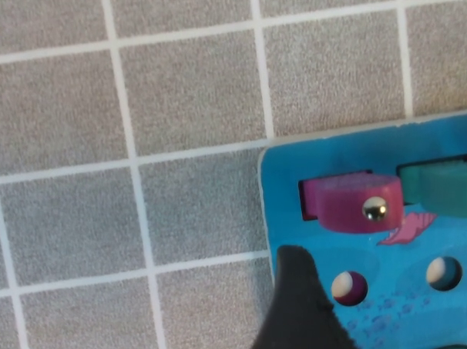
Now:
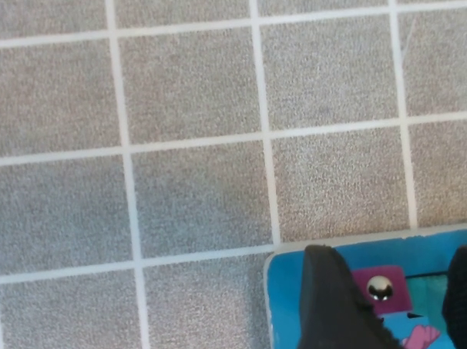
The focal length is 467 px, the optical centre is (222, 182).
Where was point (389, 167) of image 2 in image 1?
[385, 54]
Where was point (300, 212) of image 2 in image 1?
[294, 105]
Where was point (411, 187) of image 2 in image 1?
[407, 75]
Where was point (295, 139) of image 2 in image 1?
[288, 27]
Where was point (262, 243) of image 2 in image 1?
[255, 138]
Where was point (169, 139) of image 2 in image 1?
[155, 32]
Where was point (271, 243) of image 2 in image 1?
[265, 137]
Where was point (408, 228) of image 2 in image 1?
[403, 117]
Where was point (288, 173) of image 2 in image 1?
[281, 64]
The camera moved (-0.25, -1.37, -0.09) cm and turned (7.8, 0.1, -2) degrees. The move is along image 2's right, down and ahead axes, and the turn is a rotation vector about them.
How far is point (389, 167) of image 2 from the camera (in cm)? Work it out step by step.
In image 1: (385, 54)
Lens distortion: small
With the camera's turn undone = (385, 54) rotated by (-7.8, -0.1, 2) degrees = (383, 126)
Parallax in y = 126 − 167 = -41 px
Pixels from centre = 126 − 182 = -56 px
Depth = (focal length × move down − pixels from centre × move ahead) / parallax = (467 × (-1.37) − (-56) × (-0.09)) / (-41) = (-639.79 − 5.04) / (-41) = -644.83 / (-41) = 15.7 cm
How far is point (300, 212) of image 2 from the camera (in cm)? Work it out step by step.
In image 1: (294, 105)
Lens distortion: small
With the camera's turn undone = (294, 105) rotated by (-7.8, -0.1, 2) degrees = (294, 172)
Parallax in y = 172 − 212 = -40 px
Pixels from centre = 172 − 182 = -10 px
Depth = (focal length × move down − pixels from centre × move ahead) / parallax = (467 × (-1.37) − (-10) × (-0.09)) / (-40) = (-639.79 − 0.9) / (-40) = -640.69 / (-40) = 16.0 cm
